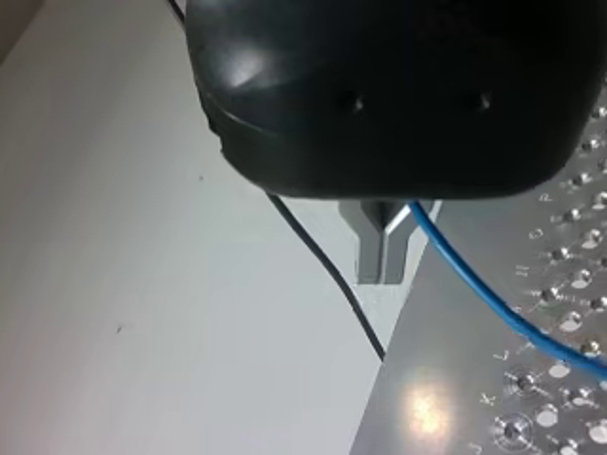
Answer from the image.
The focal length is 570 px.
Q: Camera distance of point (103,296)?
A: Point (103,296) sits about 140.2cm away.
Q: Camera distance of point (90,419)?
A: Point (90,419) sits about 126.6cm away.
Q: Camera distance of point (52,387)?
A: Point (52,387) sits about 134.3cm away.
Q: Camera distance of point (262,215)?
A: Point (262,215) sits about 133.6cm away.
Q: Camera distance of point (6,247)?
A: Point (6,247) sits about 165.5cm away.
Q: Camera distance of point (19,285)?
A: Point (19,285) sits about 154.9cm away.
